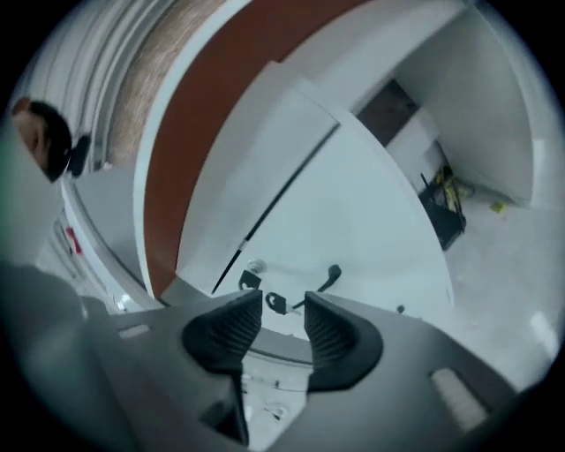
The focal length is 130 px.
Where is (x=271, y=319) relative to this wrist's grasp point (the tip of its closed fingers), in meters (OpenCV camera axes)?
(-0.014, 0.115, 0.110)

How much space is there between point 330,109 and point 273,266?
0.17 m

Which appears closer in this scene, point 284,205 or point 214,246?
point 284,205

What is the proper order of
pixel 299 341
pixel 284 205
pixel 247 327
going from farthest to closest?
pixel 299 341 → pixel 284 205 → pixel 247 327

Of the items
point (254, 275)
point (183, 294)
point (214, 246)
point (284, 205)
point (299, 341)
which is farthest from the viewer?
point (299, 341)

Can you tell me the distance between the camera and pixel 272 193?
0.378 feet

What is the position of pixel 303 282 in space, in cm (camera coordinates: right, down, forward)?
(2.7, 7.6, 17.2)

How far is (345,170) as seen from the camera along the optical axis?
0.11m

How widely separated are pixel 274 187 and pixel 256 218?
3.6cm

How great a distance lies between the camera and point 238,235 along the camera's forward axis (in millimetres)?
138

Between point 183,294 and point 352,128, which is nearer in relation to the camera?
point 352,128

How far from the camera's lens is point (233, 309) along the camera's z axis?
0.208 ft

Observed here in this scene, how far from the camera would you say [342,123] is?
8.6 cm

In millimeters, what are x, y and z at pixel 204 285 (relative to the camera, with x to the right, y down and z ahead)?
(-129, 96, 192)

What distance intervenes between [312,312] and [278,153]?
121mm

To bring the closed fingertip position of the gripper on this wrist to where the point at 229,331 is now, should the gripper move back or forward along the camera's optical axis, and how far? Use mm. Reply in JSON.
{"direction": "back", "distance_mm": 48}

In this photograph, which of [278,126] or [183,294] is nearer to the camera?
[278,126]

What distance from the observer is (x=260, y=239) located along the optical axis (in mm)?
144

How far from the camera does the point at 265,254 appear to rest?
0.504 ft

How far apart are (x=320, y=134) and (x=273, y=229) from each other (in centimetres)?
9.5

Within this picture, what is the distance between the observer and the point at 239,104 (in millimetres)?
82

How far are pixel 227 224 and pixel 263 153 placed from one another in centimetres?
7.7

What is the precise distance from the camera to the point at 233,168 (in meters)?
0.11

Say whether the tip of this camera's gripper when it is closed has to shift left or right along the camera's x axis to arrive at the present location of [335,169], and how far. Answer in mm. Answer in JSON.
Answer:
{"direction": "right", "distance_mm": 52}

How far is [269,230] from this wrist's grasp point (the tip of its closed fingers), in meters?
0.06

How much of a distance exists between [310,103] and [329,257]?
0.489 feet

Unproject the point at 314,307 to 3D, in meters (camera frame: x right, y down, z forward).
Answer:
(0.021, 0.054, 0.080)
